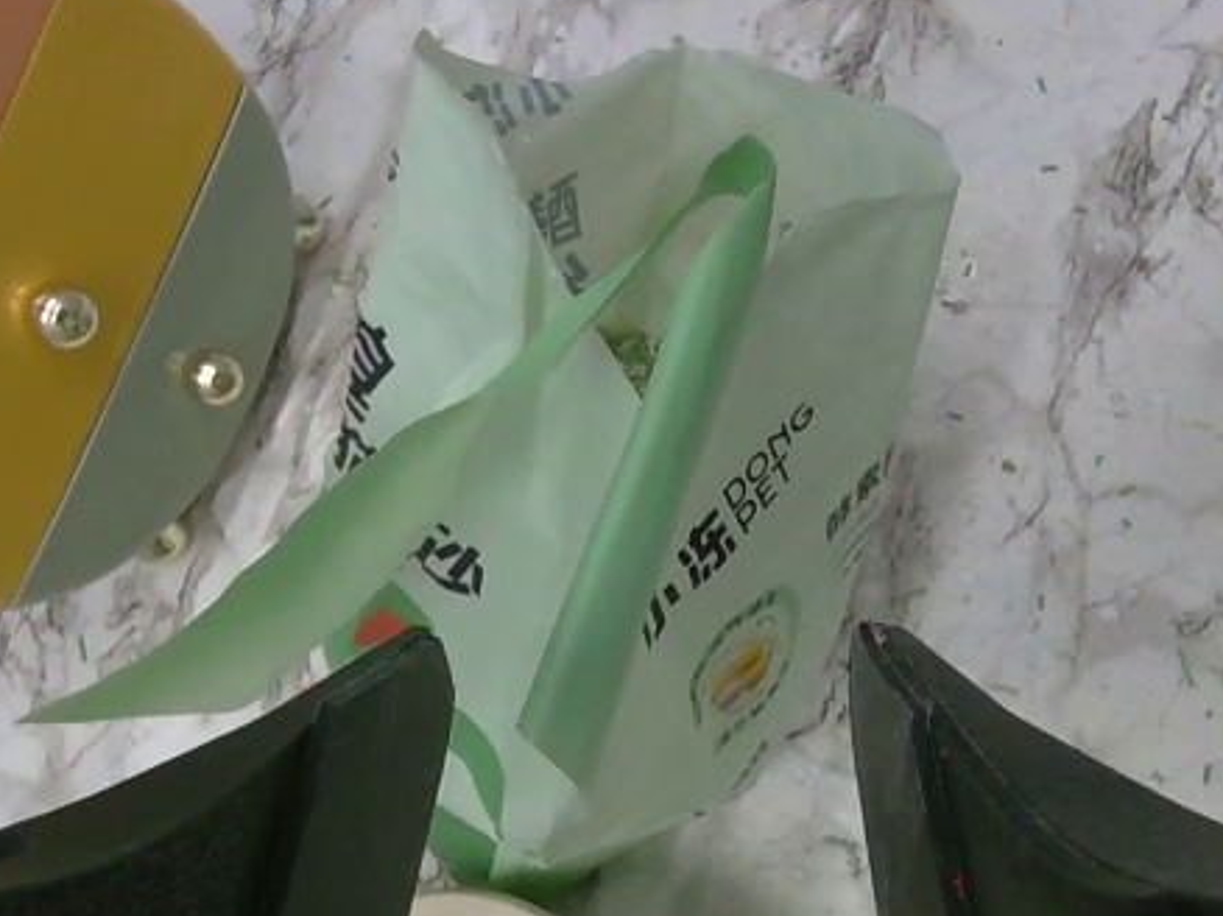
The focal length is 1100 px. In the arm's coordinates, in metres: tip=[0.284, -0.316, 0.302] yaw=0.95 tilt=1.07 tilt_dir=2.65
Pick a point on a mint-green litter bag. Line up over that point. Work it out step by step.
Mint-green litter bag: pixel (629, 562)
Spot straight below the gripper: (807, 680)
Error right in the picture ≈ -0.006 m
Error up in the picture ≈ 0.013 m
Picture right, in the arm's axes = (cos(yaw), sin(yaw)) = (cos(0.95), sin(0.95)) = (0.582, 0.813)
Picture up, in the arm's axes = (-sin(yaw), cos(yaw)) = (-0.813, 0.582)
Move = error right · picture right + error up · picture up = -0.006 · (0.582, 0.813) + 0.013 · (-0.813, 0.582) = (-0.014, 0.003) m
Target = tip + move = (0.284, -0.316) + (-0.014, 0.003) = (0.270, -0.313) m
Length of the move = √((-0.014)² + 0.003²) = 0.014 m
Lined up already (within 0.02 m)? 0.014 < 0.02, so yes
